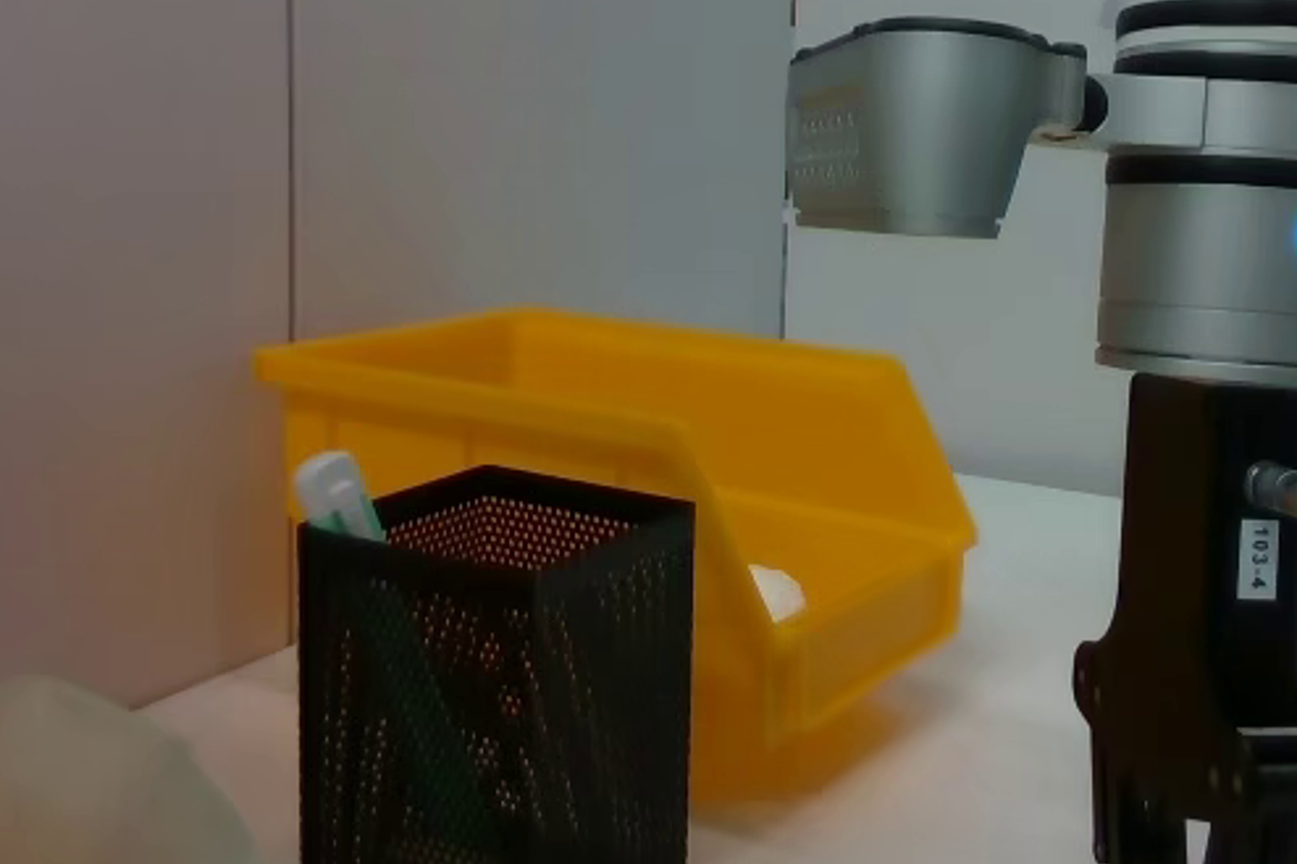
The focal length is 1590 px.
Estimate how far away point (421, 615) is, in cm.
37.4
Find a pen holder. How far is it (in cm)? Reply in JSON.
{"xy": [497, 655], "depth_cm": 36.6}
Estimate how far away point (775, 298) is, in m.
0.952
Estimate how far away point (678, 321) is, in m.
0.849
